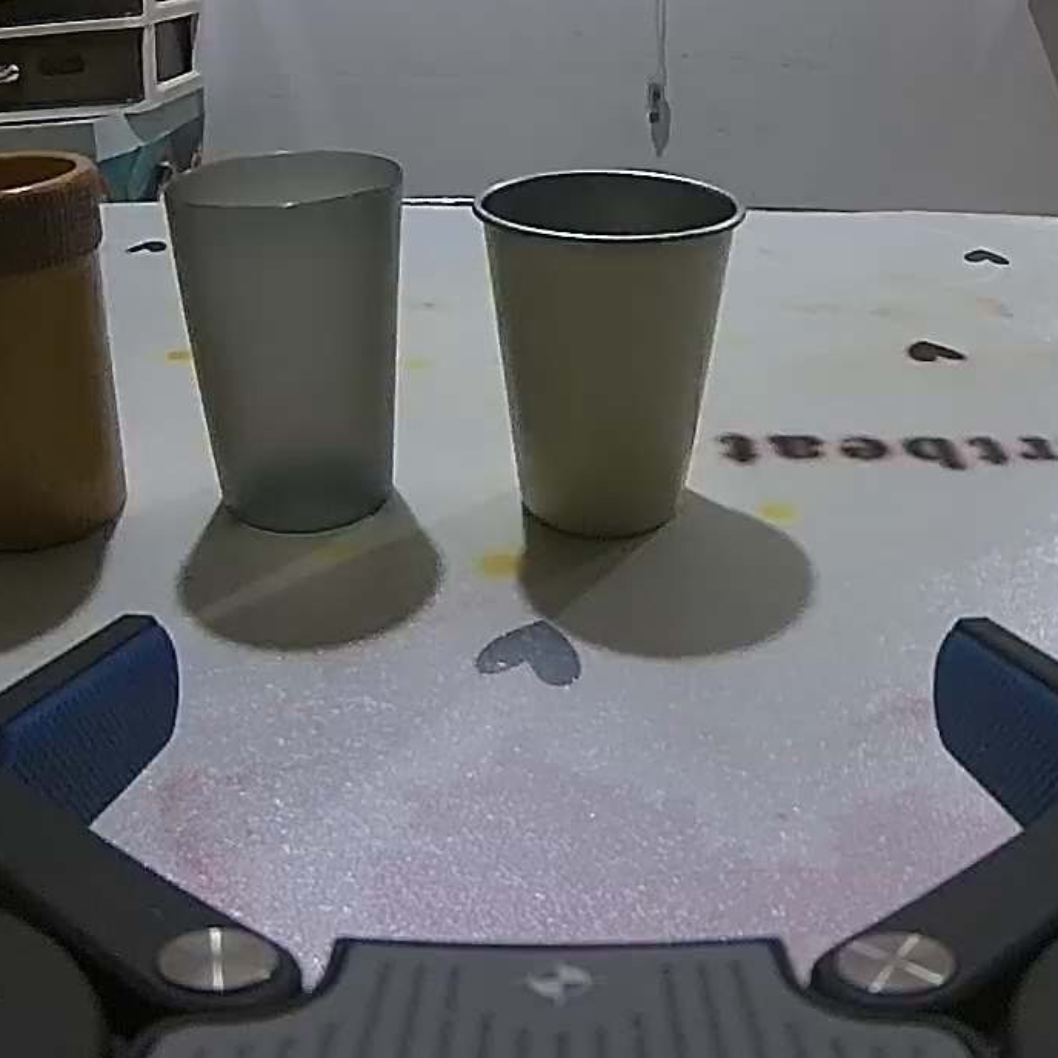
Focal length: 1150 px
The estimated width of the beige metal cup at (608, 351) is 6.5 cm.
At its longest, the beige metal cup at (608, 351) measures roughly 12.2 cm.
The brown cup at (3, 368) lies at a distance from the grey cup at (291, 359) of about 9.2 cm.
